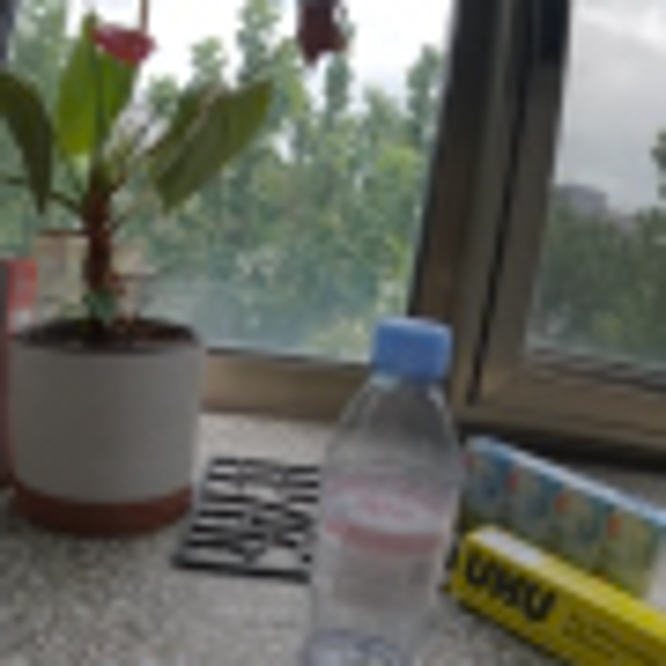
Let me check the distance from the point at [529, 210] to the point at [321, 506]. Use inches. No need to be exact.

24 inches

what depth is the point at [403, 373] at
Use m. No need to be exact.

0.26 metres

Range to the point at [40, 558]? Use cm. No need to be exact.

42 centimetres

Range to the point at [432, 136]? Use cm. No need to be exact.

87 centimetres

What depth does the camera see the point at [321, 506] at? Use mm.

270 millimetres

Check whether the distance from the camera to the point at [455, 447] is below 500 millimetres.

yes

